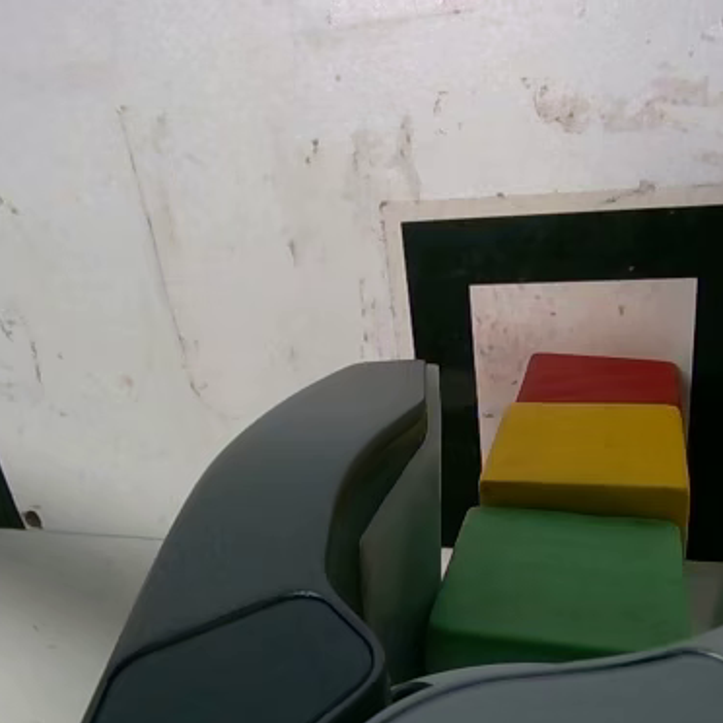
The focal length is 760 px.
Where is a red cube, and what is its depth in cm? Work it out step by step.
Location: (558, 378)
Edge pixels: (526, 377), (679, 384)
Size in pixels = √((679 - 526)² + (384 - 377)²) = 153 px
Real size ≈ 3.9 cm
Distance = focal length · real size / size in pixels = 760 · 3.9 / 153 = 19.4 cm
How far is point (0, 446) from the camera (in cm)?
28.6
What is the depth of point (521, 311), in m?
0.214
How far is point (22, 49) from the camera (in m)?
0.215
